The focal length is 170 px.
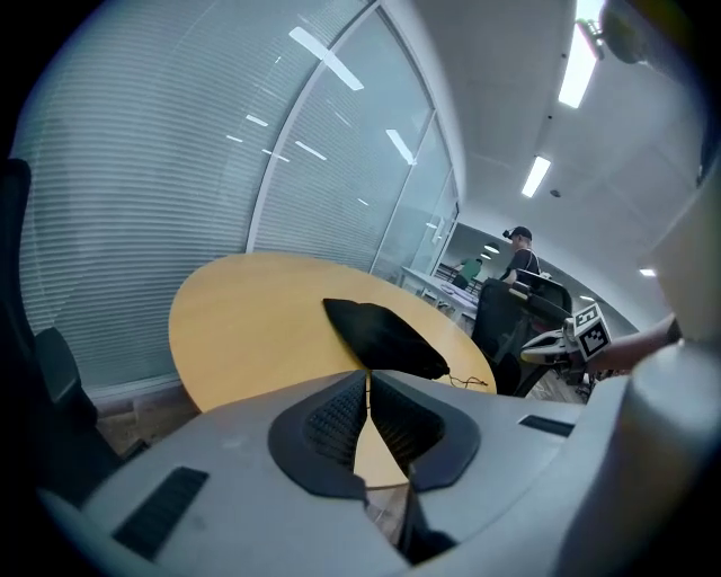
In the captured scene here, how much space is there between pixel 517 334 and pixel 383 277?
4.830ft

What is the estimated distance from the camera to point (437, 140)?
56.25 inches

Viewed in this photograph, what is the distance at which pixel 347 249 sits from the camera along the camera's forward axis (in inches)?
47.93

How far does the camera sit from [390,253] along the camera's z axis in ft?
5.816

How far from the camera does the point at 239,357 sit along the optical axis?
0.691ft

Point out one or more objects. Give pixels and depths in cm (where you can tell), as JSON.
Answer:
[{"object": "bag", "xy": [383, 335], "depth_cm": 38.7}, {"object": "person", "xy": [517, 254]}]

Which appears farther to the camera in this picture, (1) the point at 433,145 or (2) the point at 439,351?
(1) the point at 433,145

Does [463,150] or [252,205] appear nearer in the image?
[252,205]

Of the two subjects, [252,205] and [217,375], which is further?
[252,205]

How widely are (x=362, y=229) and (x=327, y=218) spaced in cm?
36.0

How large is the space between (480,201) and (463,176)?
1237mm

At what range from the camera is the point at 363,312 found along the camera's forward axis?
0.471 m

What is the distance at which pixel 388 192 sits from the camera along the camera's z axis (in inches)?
49.23

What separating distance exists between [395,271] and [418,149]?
4.492 feet

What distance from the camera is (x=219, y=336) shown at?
0.741 ft

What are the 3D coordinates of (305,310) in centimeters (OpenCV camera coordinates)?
(-14.3, 5.8, 40.9)

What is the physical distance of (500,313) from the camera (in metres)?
0.651

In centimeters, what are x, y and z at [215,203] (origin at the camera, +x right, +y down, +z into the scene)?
(-55.0, -31.2, 47.9)
